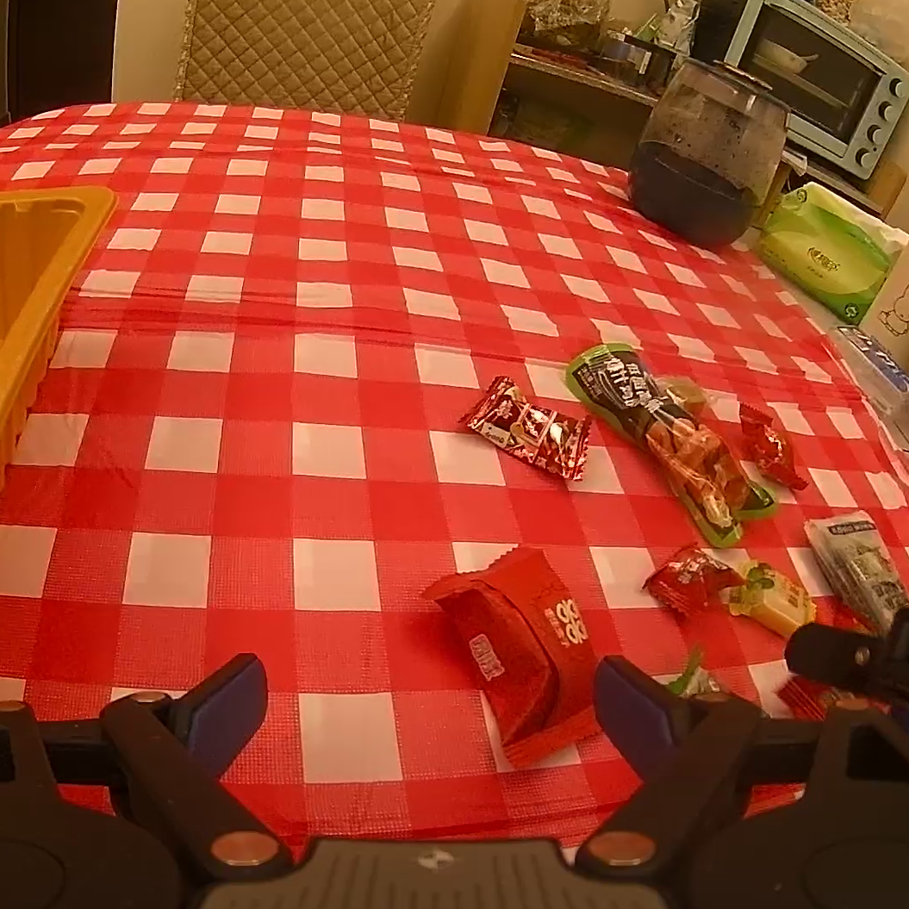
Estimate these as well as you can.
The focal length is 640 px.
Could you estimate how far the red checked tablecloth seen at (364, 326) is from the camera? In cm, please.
29.7 cm
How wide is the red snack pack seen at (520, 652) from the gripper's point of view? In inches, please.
1.4 in
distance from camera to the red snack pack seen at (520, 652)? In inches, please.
7.1 in
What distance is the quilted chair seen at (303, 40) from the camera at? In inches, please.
34.7 in
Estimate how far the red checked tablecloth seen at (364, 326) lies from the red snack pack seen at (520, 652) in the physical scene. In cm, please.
18.2 cm
